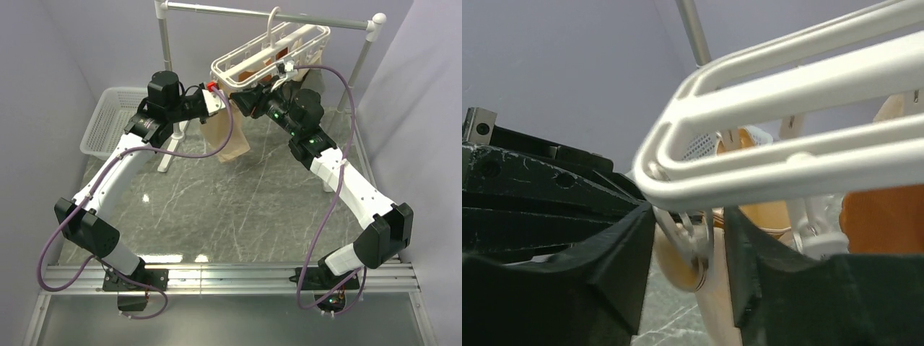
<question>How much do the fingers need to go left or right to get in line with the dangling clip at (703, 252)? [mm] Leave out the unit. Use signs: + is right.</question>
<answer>8</answer>
